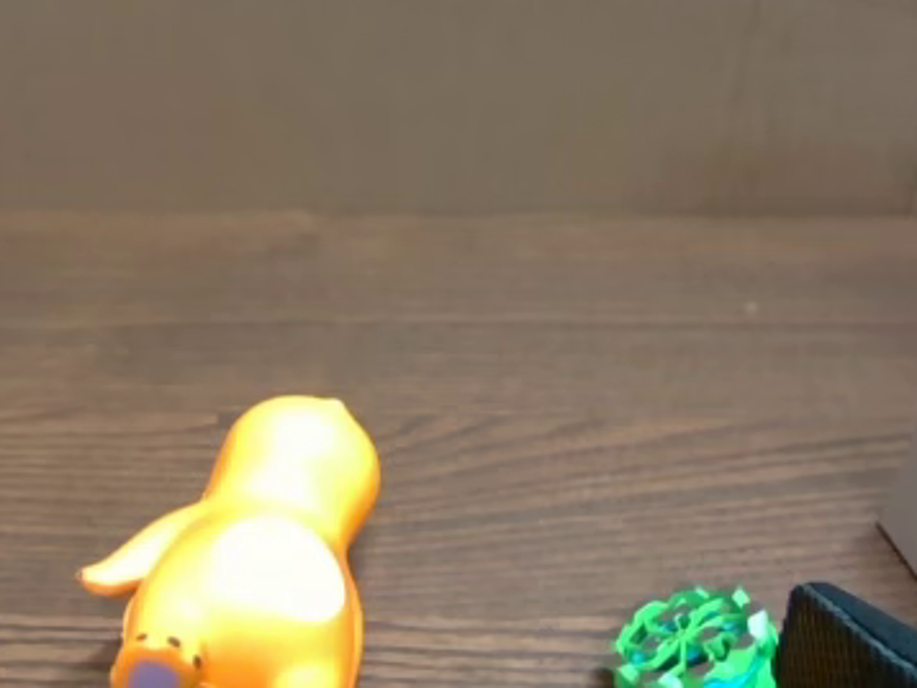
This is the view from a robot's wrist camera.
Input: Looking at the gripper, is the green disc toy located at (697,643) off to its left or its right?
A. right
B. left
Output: A
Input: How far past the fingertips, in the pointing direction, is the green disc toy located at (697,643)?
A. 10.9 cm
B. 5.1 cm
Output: A
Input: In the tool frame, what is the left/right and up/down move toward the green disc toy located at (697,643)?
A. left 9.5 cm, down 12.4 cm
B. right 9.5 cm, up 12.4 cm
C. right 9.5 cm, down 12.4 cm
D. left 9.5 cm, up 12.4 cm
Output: C
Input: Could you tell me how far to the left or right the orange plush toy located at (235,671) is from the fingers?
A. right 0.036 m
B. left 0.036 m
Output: B
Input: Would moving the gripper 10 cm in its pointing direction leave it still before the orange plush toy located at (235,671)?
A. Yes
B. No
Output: B
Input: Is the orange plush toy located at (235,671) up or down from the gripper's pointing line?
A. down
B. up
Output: A
